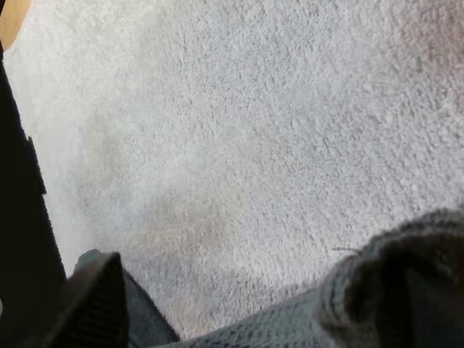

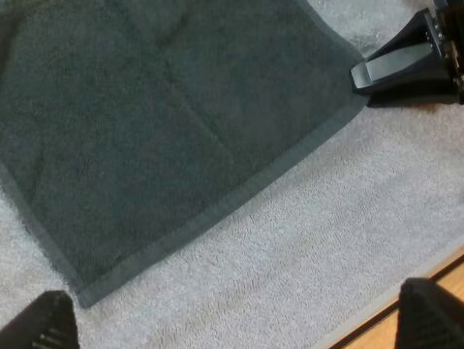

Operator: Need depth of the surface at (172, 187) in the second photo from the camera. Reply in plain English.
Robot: 0.429 m or so.
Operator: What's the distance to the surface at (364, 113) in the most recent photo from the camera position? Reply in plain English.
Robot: Its depth is about 0.499 m.
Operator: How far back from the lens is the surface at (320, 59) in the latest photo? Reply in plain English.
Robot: It's about 0.503 m away.
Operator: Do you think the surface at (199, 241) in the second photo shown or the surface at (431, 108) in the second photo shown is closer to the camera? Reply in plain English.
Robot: It's the surface at (199, 241) in the second photo shown.
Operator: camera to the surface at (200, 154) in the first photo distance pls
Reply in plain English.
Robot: Around 0.339 m.
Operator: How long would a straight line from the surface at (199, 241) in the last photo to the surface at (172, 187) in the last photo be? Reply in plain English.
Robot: 0.044 m
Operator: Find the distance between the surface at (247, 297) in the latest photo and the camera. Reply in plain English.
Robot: It's about 0.420 m away.
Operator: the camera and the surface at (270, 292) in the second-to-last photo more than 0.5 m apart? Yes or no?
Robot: no
